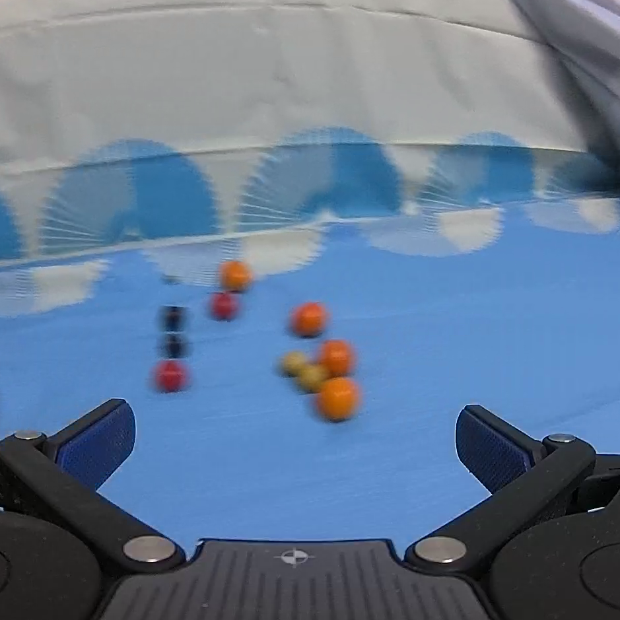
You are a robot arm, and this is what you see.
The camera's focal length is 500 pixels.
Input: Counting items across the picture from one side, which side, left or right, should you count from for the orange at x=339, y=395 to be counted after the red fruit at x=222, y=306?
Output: left
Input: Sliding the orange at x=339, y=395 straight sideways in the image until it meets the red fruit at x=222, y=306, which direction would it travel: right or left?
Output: left
